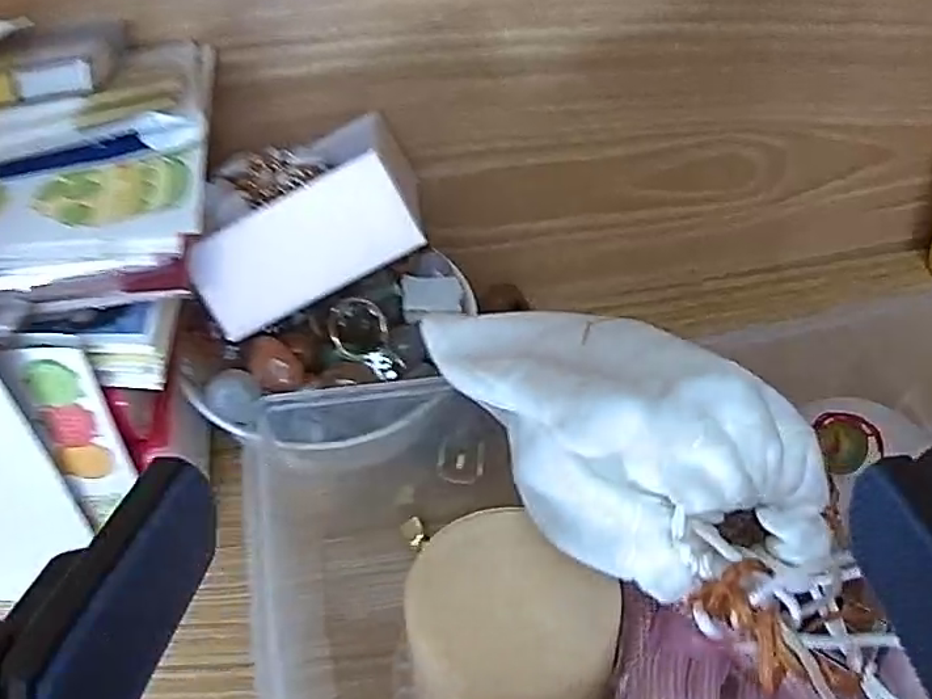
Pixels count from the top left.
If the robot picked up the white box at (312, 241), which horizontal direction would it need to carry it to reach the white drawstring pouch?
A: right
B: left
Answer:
A: right
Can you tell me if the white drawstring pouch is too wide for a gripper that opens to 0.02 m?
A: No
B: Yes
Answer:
B: Yes
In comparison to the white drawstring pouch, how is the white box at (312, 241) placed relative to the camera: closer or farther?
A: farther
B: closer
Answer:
A: farther
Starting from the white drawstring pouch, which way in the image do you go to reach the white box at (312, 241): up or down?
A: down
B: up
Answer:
B: up
